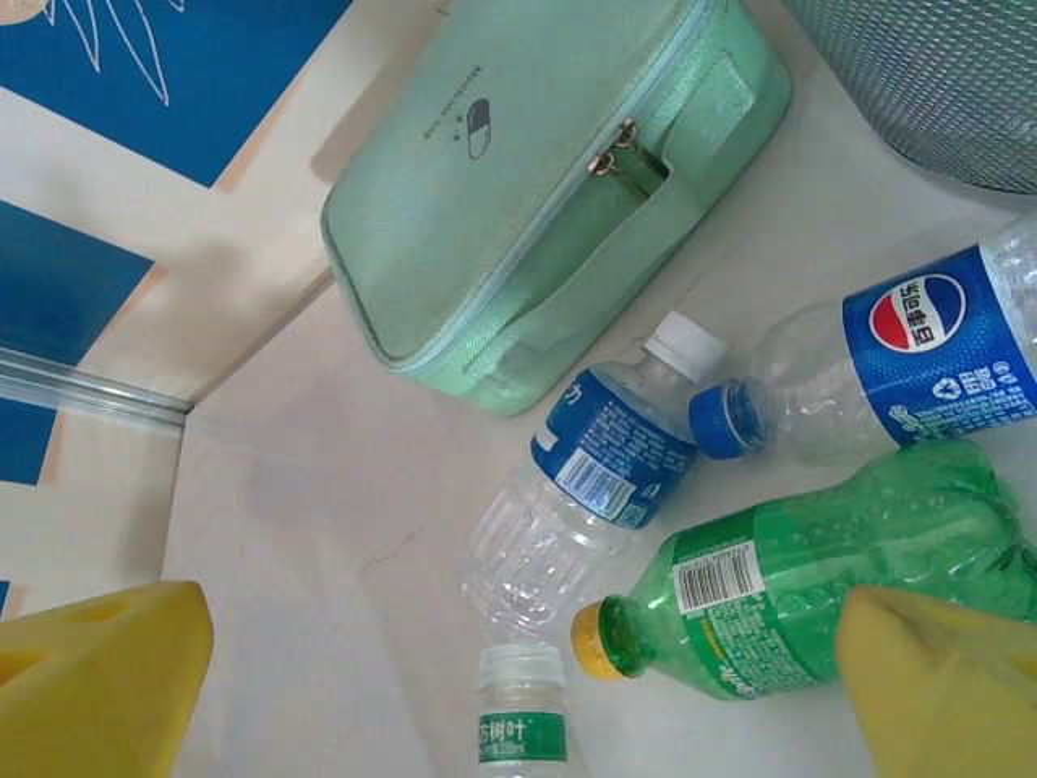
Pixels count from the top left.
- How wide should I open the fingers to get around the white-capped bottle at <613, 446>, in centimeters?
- 6.0cm
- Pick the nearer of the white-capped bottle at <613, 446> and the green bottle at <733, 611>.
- the green bottle
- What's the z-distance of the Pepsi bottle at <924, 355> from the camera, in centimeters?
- 18.9cm
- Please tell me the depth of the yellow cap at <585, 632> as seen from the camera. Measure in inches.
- 10.0in
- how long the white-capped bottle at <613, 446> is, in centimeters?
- 15.7cm
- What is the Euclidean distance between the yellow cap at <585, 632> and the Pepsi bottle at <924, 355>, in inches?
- 6.2in
